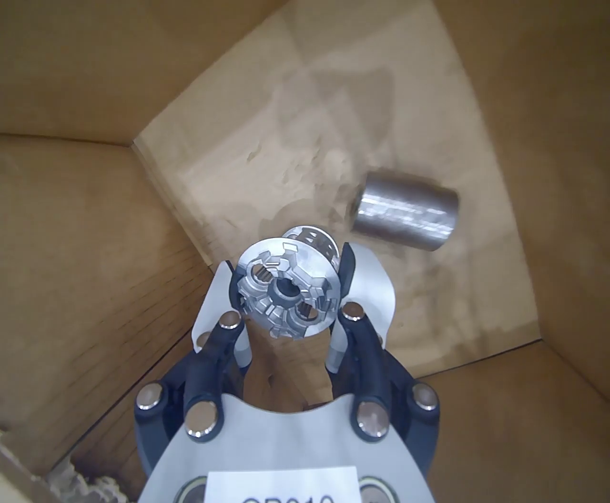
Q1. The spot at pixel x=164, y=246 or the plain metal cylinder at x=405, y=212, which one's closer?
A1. plain metal cylinder at x=405, y=212

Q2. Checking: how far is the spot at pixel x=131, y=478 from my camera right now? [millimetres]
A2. 97

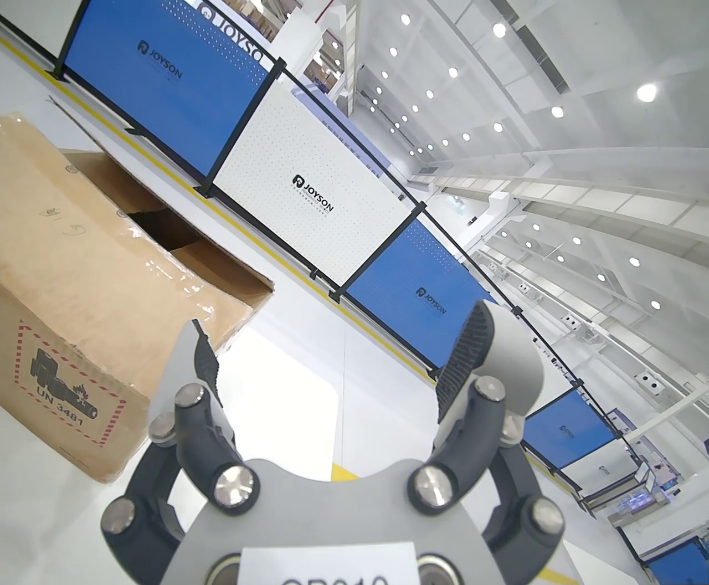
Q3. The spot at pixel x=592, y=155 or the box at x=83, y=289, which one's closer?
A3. box at x=83, y=289

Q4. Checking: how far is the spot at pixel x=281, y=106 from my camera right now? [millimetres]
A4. 1968

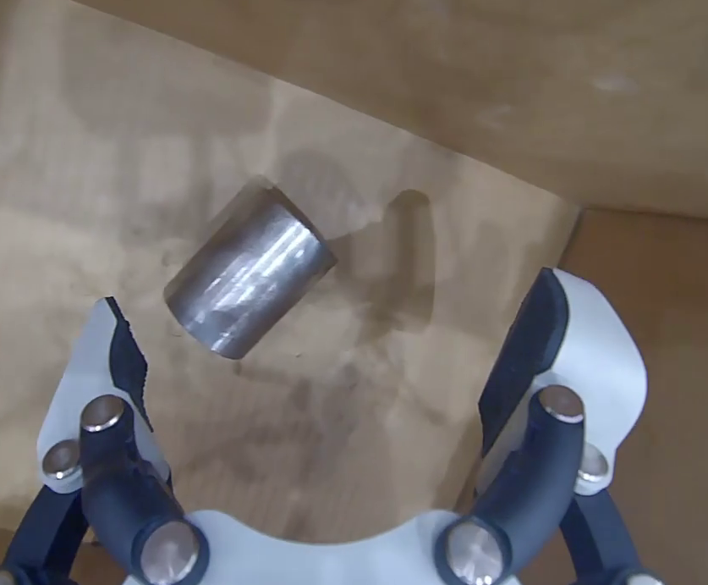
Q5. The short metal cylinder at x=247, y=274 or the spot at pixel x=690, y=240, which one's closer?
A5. short metal cylinder at x=247, y=274

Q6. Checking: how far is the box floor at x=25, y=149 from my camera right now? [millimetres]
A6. 136

